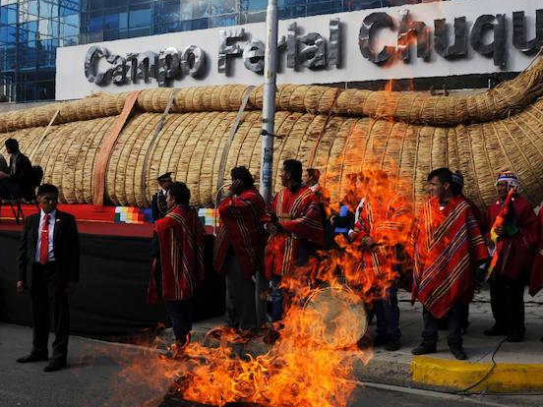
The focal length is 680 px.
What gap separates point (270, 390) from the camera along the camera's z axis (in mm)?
3662

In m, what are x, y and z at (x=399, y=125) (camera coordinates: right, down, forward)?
(1.71, -1.04, 8.99)

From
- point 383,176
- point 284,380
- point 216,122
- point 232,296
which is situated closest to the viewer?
point 284,380

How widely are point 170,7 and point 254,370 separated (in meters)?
24.8

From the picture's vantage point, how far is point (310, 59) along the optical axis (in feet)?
64.5

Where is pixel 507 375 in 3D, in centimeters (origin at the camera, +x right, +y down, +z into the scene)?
(201, 147, 572)

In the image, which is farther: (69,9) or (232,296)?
(69,9)

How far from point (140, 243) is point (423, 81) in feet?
41.2

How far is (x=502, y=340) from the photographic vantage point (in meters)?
6.95

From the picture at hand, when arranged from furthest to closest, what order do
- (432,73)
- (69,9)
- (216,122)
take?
1. (69,9)
2. (432,73)
3. (216,122)

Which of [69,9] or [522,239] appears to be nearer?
[522,239]

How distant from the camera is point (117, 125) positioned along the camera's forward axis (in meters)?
11.2

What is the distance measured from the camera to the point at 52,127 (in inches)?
488

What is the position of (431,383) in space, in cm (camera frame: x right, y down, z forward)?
(139, 157, 584)

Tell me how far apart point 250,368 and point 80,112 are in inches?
371

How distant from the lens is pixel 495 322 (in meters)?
7.47

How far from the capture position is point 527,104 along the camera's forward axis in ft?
27.8

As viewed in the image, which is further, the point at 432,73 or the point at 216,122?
the point at 432,73

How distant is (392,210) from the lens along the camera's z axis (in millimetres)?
6660

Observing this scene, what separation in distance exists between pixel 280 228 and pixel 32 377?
2541 millimetres

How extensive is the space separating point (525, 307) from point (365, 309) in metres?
4.26

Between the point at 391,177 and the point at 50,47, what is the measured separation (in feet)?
82.9

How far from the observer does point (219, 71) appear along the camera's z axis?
21.5 m
